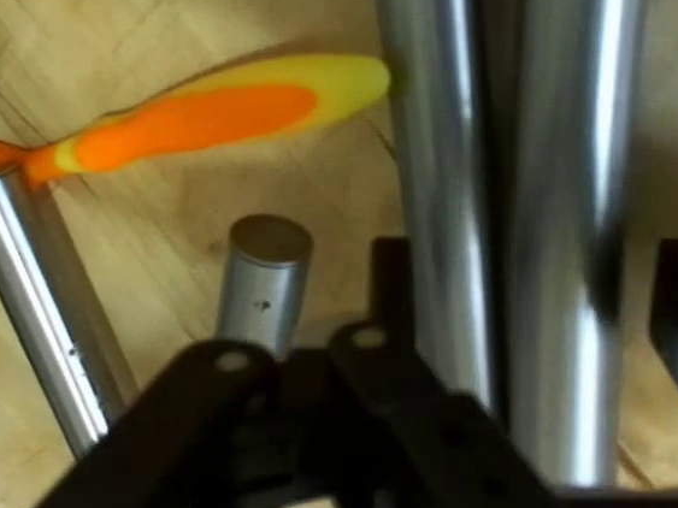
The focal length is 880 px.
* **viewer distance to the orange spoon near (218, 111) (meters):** 0.19
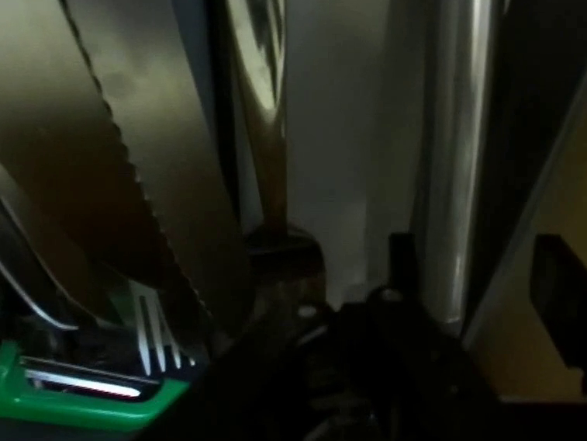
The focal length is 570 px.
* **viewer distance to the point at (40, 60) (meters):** 0.15
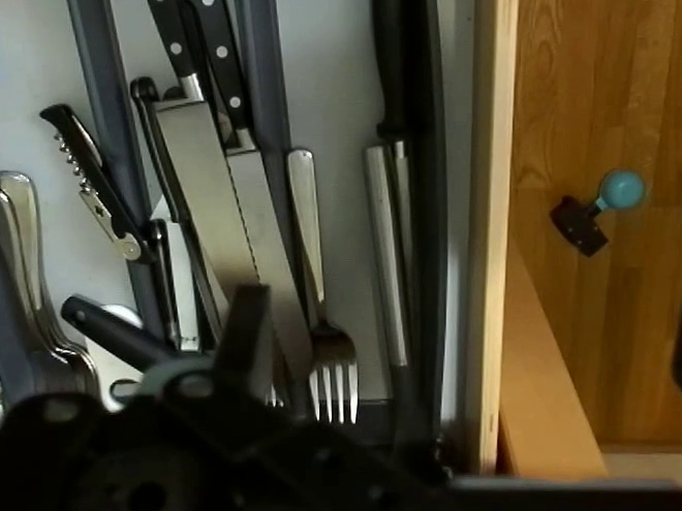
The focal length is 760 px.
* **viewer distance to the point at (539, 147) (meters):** 1.27
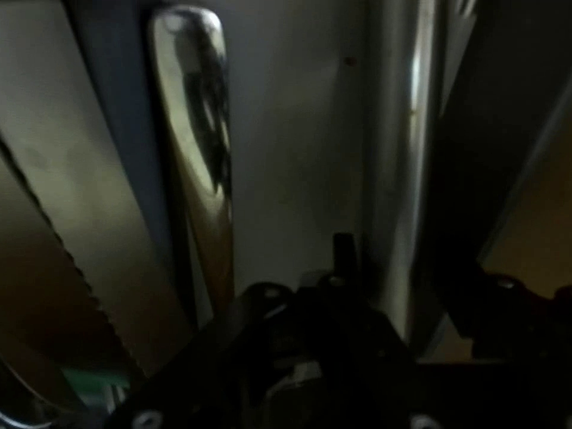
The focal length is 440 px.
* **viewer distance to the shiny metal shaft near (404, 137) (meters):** 0.12
